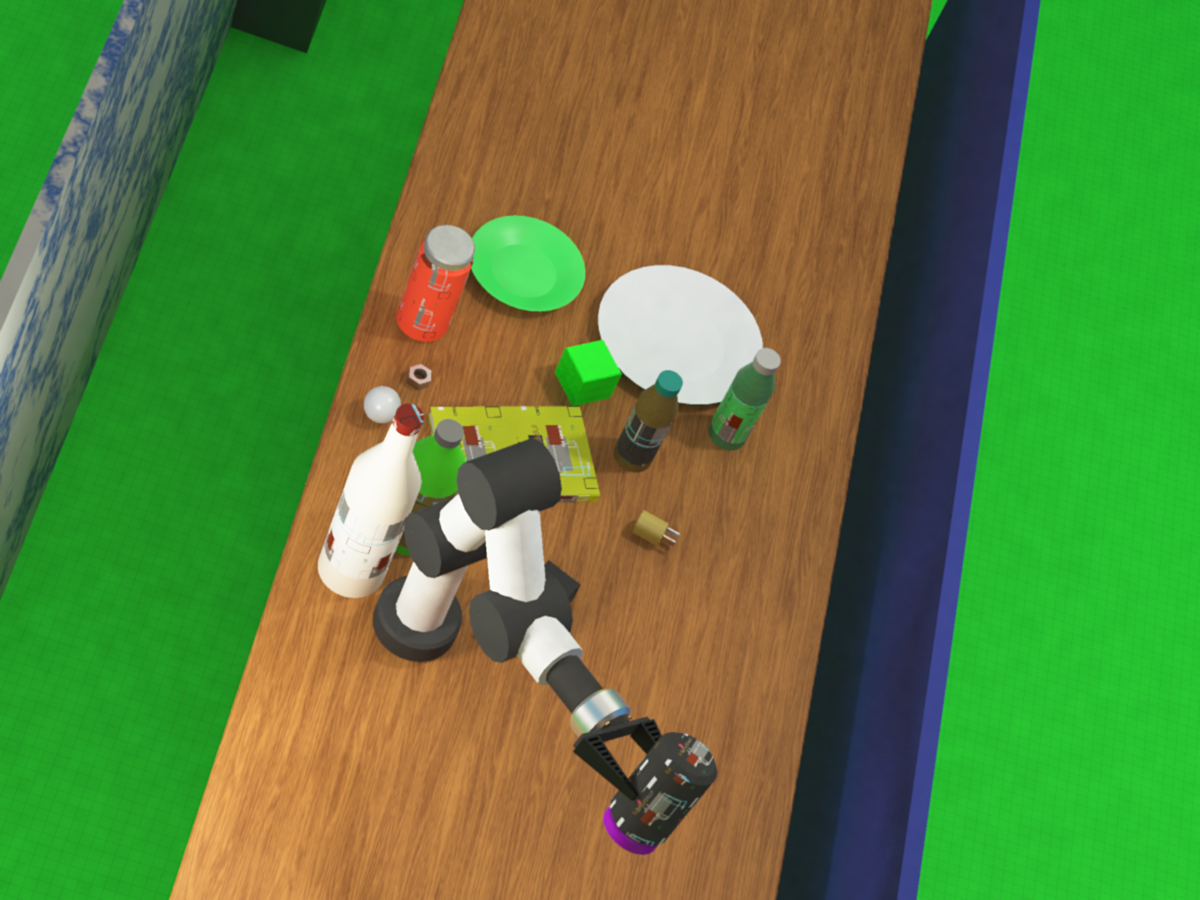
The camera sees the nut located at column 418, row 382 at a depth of 10.7 feet.
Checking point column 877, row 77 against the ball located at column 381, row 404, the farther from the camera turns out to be point column 877, row 77.
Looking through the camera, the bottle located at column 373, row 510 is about 9.7 feet away.
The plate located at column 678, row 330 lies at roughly 11.3 feet from the camera.
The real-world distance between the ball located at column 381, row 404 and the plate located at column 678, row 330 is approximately 1.4 feet.
